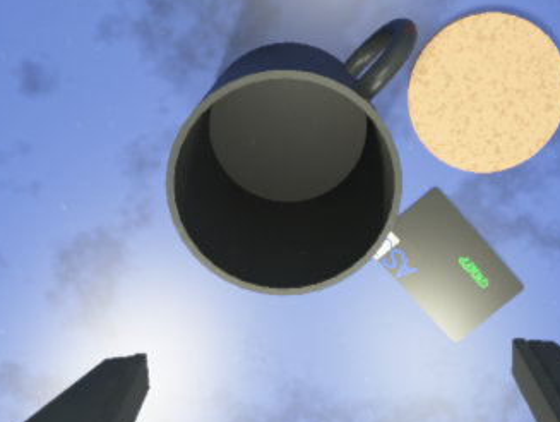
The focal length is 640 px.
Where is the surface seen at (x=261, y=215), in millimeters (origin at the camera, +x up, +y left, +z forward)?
(-2, 9, 335)

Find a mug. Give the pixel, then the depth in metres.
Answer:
(291, 165), 0.353 metres

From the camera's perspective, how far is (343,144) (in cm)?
34.8

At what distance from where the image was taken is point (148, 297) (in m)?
0.387

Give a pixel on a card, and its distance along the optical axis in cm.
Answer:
(447, 265), 37.5 cm

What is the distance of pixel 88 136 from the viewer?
0.354 m

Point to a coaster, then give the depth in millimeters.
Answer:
(487,91), 336 millimeters

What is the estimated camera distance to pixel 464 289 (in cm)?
38.0

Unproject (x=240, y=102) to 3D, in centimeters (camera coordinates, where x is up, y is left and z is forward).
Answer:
(5.8, 2.1, 34.2)

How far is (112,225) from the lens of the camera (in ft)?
1.220

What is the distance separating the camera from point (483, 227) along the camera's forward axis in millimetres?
367

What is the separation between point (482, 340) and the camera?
1.289 feet

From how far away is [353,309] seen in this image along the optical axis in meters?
0.387
